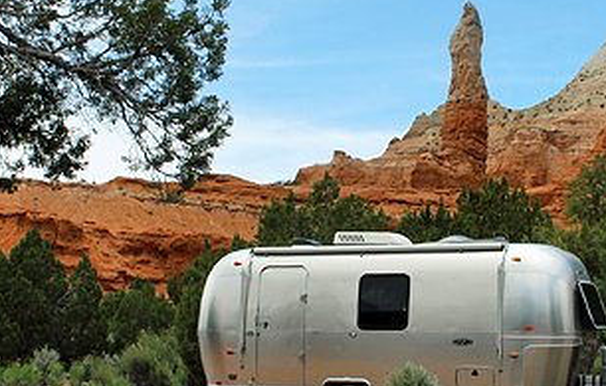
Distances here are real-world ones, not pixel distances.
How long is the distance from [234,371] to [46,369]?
31.0 feet

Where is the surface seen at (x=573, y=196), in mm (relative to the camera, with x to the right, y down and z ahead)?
(11386, 169, 52077)

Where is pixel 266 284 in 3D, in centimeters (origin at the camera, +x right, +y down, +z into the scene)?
(-55, 137, 1889)

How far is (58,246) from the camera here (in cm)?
7924

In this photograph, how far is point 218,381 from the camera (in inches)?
757

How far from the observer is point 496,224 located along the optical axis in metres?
31.7

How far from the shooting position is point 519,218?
32.0 metres

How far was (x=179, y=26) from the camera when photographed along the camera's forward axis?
9.88m

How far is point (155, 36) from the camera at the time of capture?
979 cm

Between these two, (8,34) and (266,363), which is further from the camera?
(266,363)

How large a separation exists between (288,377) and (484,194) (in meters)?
15.1

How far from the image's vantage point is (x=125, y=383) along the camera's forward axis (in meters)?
26.6

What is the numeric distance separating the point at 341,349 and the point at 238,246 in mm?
13507

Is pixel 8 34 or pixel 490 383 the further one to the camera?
pixel 490 383

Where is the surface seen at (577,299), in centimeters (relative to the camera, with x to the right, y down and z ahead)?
(382, 149, 1728)

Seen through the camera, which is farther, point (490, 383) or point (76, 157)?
point (490, 383)

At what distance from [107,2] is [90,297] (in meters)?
24.0

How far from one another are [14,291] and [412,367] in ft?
65.1

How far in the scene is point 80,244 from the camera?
8025 centimetres

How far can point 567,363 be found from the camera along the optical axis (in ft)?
56.0

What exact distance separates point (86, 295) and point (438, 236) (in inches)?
372
